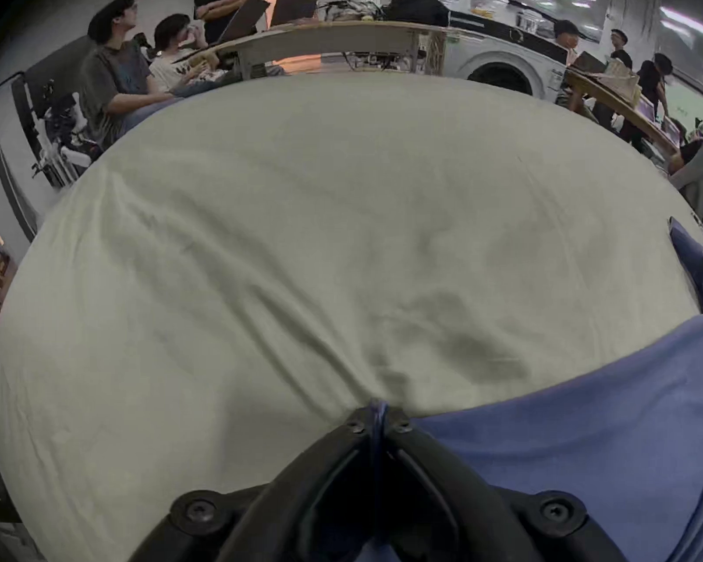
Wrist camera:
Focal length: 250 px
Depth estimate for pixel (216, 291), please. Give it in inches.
5.0 inches

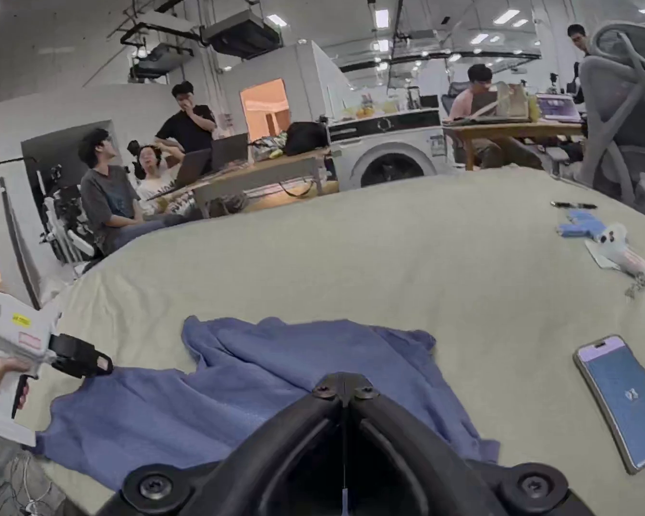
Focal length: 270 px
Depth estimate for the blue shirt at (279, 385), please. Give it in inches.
10.4 inches

